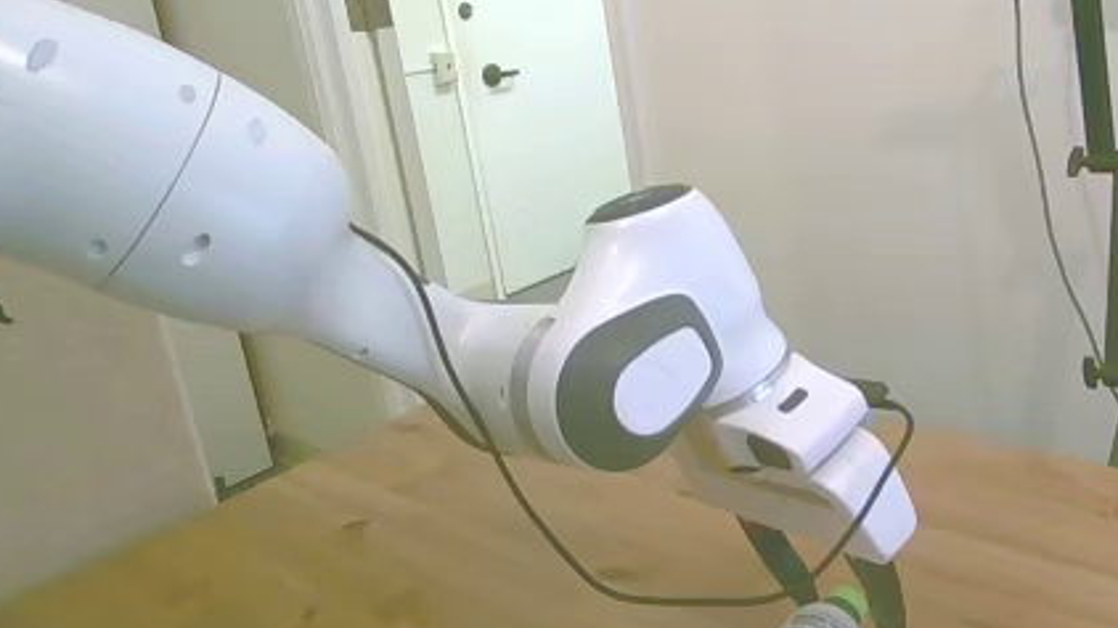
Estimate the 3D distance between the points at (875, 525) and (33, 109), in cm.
47.3
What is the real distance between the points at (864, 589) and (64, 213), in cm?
50.6
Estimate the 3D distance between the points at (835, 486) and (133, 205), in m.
0.394
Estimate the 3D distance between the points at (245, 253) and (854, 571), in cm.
42.8
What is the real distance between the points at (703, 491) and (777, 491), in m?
0.102
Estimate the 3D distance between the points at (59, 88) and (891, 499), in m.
0.475
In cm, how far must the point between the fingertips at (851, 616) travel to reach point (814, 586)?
4.1
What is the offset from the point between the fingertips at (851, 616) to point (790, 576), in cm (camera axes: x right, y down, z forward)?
-4.2, -2.2, 1.9
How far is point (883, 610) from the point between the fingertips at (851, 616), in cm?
6.2
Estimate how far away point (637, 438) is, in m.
0.565
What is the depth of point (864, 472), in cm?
61.8
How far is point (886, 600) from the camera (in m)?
0.685
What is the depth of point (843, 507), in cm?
61.3
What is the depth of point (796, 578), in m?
0.764
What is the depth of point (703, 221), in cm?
62.0
